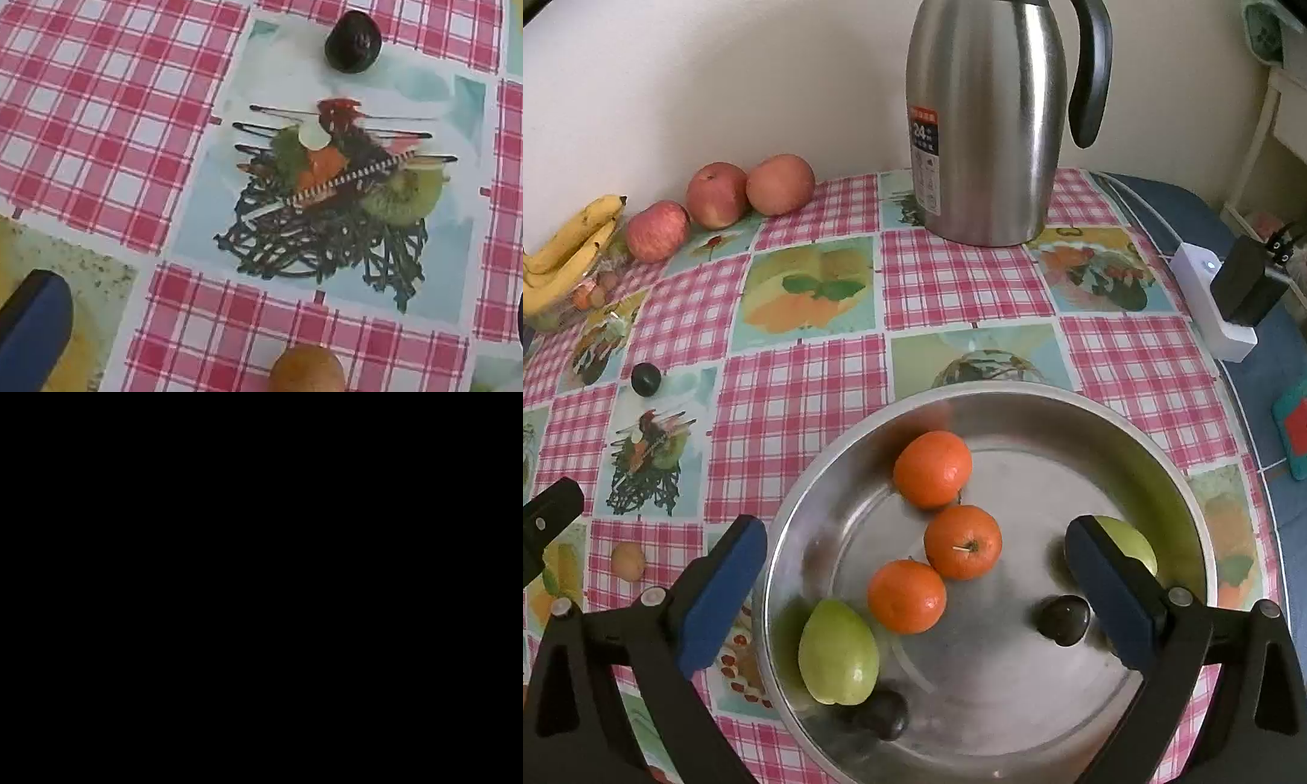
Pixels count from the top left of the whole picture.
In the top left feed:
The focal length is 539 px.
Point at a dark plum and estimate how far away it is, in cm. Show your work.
Position in the image: (352, 41)
Edge pixels: (337, 71), (371, 18)
Size in the image = √((371 - 337)² + (71 - 18)²) = 63 px
Physical size ≈ 2.7 cm
Depth = focal length × physical size / size in the image = 539 × 2.7 / 63 = 23.1 cm
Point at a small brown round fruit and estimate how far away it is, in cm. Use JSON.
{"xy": [306, 383], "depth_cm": 15.8}
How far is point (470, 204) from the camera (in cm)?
21.5
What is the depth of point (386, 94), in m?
0.237
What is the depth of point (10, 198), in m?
0.197
